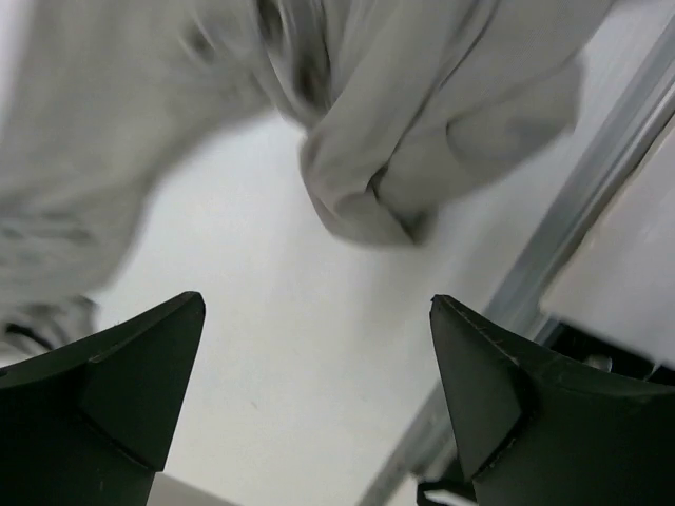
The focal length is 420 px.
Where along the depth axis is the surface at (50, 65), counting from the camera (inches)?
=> 10.9 in
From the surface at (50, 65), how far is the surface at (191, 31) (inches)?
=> 4.2 in
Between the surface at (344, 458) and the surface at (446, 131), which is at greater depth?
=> The surface at (344, 458)
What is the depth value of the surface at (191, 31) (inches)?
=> 10.0 in
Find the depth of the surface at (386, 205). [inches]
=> 10.8 in
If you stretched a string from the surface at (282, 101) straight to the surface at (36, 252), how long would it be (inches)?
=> 9.7 in
